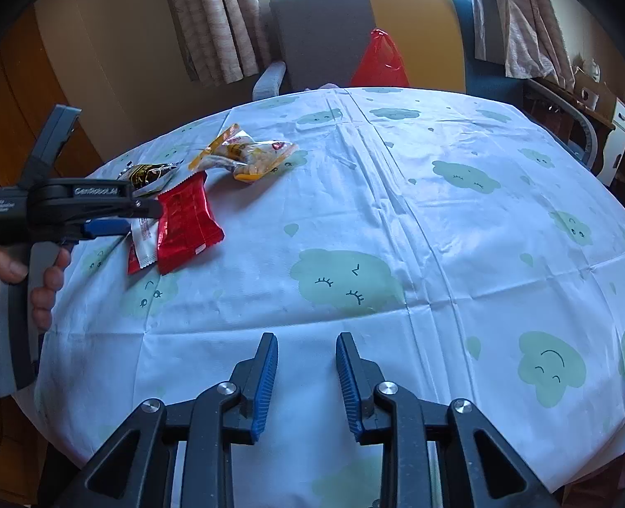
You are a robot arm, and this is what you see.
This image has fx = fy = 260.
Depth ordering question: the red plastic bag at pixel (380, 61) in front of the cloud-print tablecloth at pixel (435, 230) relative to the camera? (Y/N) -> N
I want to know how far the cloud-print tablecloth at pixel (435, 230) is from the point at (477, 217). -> 4.4 cm
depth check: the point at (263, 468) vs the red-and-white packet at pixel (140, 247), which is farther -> The red-and-white packet at pixel (140, 247)
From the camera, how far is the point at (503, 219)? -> 16.3 cm
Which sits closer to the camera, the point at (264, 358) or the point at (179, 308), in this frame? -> The point at (264, 358)
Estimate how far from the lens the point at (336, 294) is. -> 14.5 cm
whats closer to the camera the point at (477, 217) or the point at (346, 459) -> The point at (346, 459)
